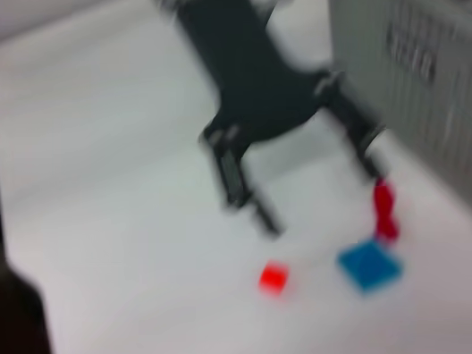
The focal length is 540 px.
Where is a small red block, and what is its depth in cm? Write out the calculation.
Location: (274, 275)
Edge pixels: (262, 271), (286, 282)
Size in the image = √((286 − 262)² + (282 − 271)²) = 26 px
True size ≈ 1.9 cm
Distance = focal length × true size ÷ size in the image = 540 × 1.9 ÷ 26 = 39.5 cm
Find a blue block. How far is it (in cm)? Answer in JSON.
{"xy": [369, 265], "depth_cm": 37.3}
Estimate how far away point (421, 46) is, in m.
0.355
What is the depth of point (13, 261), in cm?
47.4
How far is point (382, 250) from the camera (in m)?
0.379
